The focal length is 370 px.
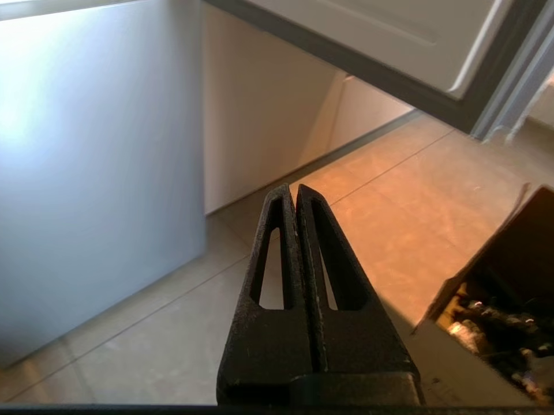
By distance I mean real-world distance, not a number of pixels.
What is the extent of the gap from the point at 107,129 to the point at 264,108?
50.0 cm

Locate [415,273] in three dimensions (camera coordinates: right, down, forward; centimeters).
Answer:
(45.2, 21.7, 123.2)

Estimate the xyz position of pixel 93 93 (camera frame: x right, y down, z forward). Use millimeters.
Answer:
(-322, -199, 636)

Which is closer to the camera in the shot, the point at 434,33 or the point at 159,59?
the point at 434,33

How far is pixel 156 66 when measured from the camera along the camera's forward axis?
27.18 inches

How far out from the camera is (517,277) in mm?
1129

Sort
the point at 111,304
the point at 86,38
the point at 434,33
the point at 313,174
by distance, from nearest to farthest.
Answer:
the point at 434,33 → the point at 86,38 → the point at 111,304 → the point at 313,174

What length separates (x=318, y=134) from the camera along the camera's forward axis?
136.4 cm

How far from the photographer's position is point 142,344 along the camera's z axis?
38.46 inches

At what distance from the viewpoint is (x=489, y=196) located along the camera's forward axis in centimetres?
154.0

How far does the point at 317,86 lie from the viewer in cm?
119.0

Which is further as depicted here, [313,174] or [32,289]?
[313,174]

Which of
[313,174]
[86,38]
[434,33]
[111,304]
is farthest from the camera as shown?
[313,174]

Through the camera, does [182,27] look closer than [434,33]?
No

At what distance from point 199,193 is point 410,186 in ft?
3.04

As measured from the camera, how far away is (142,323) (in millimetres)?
1013

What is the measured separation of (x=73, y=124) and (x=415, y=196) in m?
1.25

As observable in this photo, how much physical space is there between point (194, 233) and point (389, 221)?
2.378 feet

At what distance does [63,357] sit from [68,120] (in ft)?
2.12

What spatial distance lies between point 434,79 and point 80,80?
1.796 feet

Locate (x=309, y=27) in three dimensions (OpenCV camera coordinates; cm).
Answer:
(3.9, -21.8, 45.2)

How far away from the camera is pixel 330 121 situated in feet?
4.47

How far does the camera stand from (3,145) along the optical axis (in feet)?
1.91
